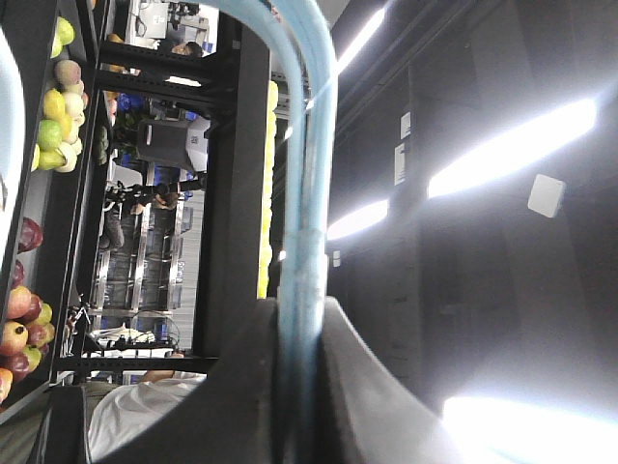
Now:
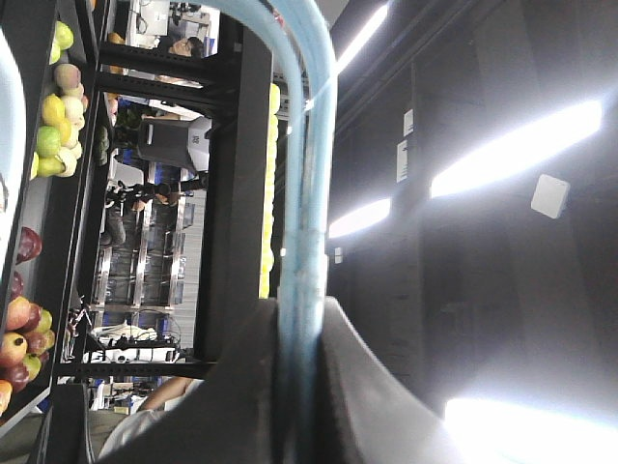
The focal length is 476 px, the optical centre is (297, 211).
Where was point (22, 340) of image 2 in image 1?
[23, 329]
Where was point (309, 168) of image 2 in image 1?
moved
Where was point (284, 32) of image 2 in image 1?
moved
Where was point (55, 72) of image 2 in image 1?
[56, 69]
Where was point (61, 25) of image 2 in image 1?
[62, 20]
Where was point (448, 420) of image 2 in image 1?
[447, 419]
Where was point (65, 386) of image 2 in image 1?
moved
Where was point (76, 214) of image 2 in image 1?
[76, 208]
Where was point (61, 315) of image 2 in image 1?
[61, 309]
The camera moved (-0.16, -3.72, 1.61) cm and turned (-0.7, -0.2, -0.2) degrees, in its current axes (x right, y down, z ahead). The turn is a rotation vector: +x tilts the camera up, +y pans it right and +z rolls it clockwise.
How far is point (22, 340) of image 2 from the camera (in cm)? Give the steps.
In image 1: (23, 329)
Lens distortion: small
Without the rotation = (23, 329) rotated by (0.7, 0.2, 0.2) degrees = (26, 322)
Parallax in y = 322 - 340 = -18 px
Pixels from centre = 322 - 211 = 111 px
Depth = (focal length * move down - pixels from centre * move ahead) / parallax = (476 * (-3.72) - 111 * 1.61) / (-18) = (-1770.72 - 178.71) / (-18) = -1949.43 / (-18) = 108.3 cm
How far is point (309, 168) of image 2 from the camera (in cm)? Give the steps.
In image 1: it moved, so can't triangulate
Estimated depth: about 10.7 cm
